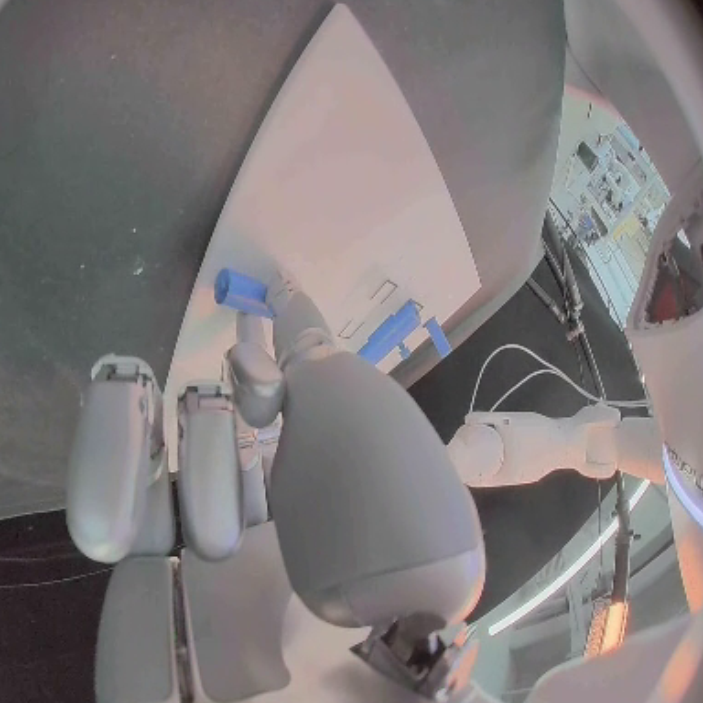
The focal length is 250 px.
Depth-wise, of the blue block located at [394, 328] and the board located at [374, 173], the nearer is the board.
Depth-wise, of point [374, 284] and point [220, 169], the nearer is point [220, 169].
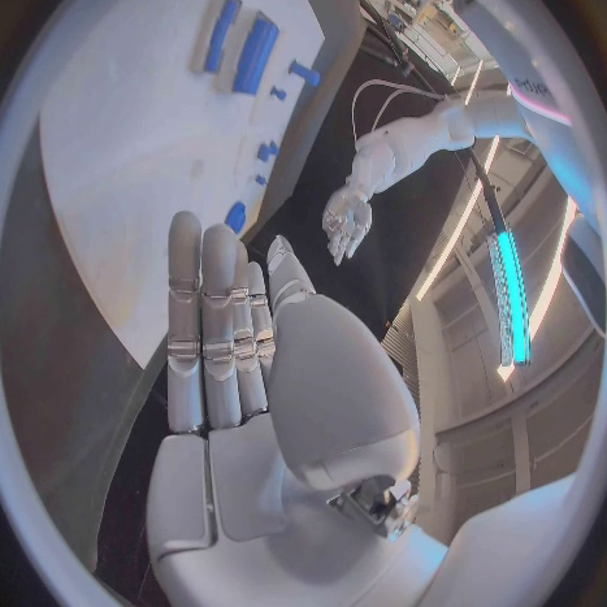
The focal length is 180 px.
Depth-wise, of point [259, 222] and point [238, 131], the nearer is point [238, 131].
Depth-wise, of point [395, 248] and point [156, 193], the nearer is point [156, 193].
